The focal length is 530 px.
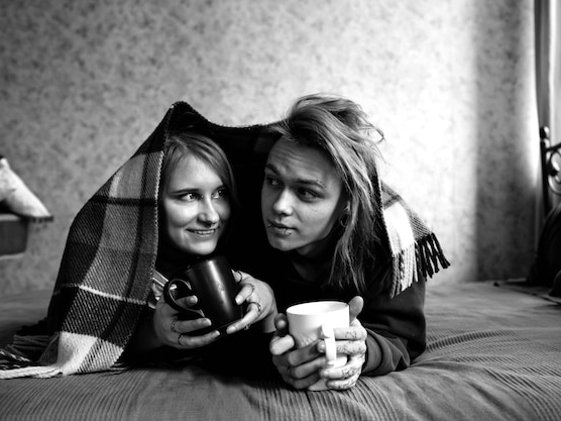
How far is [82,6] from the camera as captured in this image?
8.35 feet

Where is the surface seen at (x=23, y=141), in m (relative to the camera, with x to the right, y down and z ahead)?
(-1.24, -0.33, 2.57)

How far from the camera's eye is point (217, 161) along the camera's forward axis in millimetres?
1129

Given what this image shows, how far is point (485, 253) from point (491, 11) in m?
1.23

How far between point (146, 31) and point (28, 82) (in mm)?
616

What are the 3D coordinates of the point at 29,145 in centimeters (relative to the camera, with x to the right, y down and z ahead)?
(-121, -31, 257)

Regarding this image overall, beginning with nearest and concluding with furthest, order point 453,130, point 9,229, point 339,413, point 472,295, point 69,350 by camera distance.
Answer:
point 339,413 → point 69,350 → point 472,295 → point 9,229 → point 453,130

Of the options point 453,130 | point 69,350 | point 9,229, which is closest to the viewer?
point 69,350

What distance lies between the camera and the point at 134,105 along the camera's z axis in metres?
2.58

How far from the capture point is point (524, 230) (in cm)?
278

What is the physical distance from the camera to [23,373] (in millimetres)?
941

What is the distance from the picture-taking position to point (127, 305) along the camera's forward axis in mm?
1028

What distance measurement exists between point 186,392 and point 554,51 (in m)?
2.25

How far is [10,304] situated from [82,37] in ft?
4.78

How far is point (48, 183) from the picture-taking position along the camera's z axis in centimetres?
258

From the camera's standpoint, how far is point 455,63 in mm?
2710

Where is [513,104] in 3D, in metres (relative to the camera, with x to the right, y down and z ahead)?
(1.18, -0.54, 2.71)

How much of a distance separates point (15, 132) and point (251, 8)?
50.8 inches

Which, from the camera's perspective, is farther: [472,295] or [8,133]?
[8,133]

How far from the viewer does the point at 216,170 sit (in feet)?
3.67

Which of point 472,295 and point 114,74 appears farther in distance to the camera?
point 114,74

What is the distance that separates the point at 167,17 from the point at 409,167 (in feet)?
4.57

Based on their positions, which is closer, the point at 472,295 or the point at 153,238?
the point at 153,238
